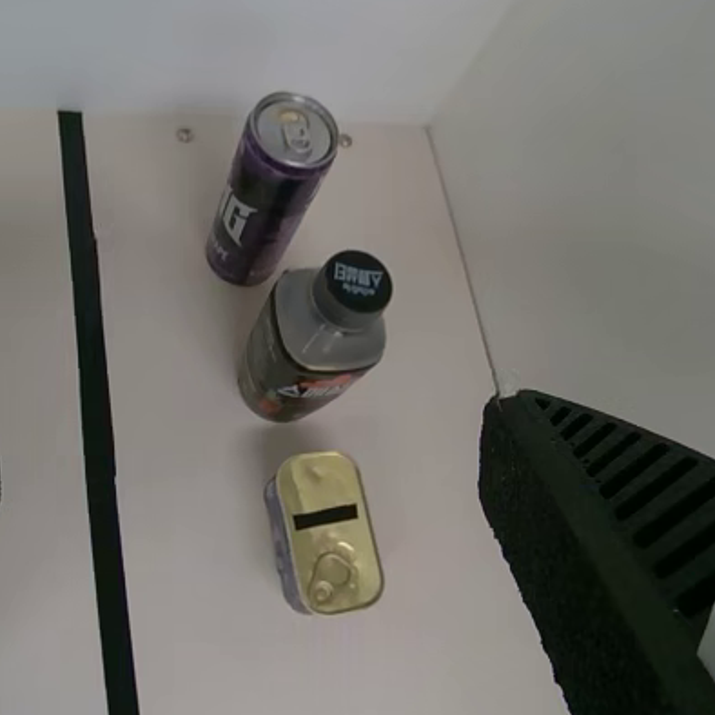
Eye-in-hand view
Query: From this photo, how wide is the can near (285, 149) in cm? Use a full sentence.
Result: The span of the can near (285, 149) from edge to edge is 5.1 centimetres.
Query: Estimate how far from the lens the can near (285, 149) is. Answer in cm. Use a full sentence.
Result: As far as I can tell, the can near (285, 149) is 41.3 centimetres from the camera.
